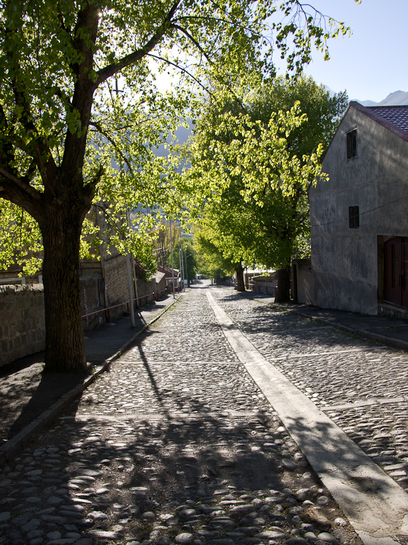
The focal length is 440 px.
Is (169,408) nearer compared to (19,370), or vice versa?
(169,408)

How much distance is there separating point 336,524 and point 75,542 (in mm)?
1837

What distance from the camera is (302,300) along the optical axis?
27.3 meters

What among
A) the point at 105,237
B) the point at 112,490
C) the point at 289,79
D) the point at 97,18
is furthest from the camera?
the point at 105,237

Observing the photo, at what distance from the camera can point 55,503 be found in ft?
11.7

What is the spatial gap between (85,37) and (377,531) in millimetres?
6129

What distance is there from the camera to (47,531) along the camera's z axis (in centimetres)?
312

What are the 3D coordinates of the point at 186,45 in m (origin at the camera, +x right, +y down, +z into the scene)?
(-0.46, -5.86, 11.41)

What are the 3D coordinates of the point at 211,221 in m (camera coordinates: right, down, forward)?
(0.48, -3.23, 28.14)

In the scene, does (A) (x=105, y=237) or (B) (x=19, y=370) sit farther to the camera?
(A) (x=105, y=237)

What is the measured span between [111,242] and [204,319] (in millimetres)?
10177

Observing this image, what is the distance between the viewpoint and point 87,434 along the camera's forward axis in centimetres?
541

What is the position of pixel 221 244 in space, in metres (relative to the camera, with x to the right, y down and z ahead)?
(1.13, -1.76, 28.27)

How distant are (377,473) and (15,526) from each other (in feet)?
9.87

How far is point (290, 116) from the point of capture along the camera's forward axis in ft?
43.0

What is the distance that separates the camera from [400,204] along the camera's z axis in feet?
45.2

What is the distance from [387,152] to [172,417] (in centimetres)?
1225

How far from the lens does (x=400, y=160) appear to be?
13.7m

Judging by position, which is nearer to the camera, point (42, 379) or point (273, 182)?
point (42, 379)

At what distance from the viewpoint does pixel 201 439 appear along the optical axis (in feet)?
16.8

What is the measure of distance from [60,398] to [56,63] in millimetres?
4819

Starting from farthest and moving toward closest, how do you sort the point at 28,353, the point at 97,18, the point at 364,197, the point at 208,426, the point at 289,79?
the point at 364,197
the point at 28,353
the point at 289,79
the point at 97,18
the point at 208,426

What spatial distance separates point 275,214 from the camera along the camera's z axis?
24.7 m
